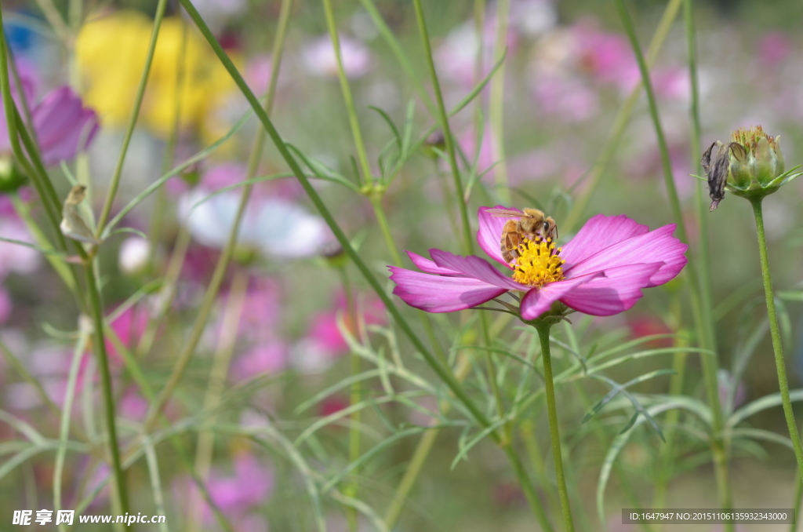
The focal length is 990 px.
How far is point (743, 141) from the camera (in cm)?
24.6
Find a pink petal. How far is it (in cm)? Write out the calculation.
Position in the image: (637, 255)
Edges: (564, 267), (688, 246)
Span in the image = √((688 − 564)² + (267 − 246)²) = 126 px
Physical span ≈ 3.1 cm
Distance from the camera = focal length × physical span ÷ span in the image = 990 × 3.1 ÷ 126 = 24.4 cm
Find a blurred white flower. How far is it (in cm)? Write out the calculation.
Position in the image: (256, 224)
Edges: (178, 209), (326, 237)
Span in the image = √((326 − 178)² + (237 − 209)²) = 151 px
Physical span ≈ 7.4 cm
Distance from the camera = focal length × physical span ÷ span in the image = 990 × 7.4 ÷ 151 = 48.5 cm
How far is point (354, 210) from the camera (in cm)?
74.7
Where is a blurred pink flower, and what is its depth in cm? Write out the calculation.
Position in the image: (231, 488)
Edges: (177, 499), (273, 479)
Span in the image = √((273 − 177)² + (499 − 479)²) = 98 px
Physical span ≈ 5.0 cm
Distance from the camera = focal length × physical span ÷ span in the image = 990 × 5.0 ÷ 98 = 50.5 cm
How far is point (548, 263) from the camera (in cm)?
26.5
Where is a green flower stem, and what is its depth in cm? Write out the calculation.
Position in the image: (106, 385)
Edges: (89, 262), (125, 512)
Span in the image = √((125 − 89)² + (512 − 262)²) = 253 px
Physical span ≈ 7.2 cm
Distance from the camera = focal length × physical span ÷ span in the image = 990 × 7.2 ÷ 253 = 28.2 cm
